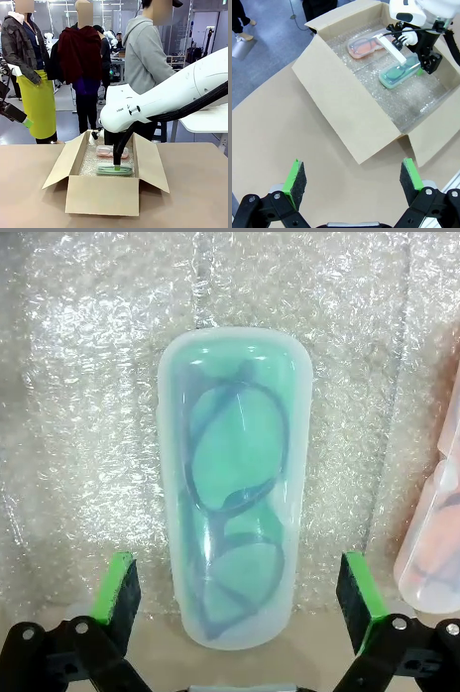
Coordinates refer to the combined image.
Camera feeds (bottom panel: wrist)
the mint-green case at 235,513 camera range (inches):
6.2
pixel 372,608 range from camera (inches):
3.8
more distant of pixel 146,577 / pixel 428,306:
pixel 146,577
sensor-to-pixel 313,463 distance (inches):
6.8
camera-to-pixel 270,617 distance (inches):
7.4
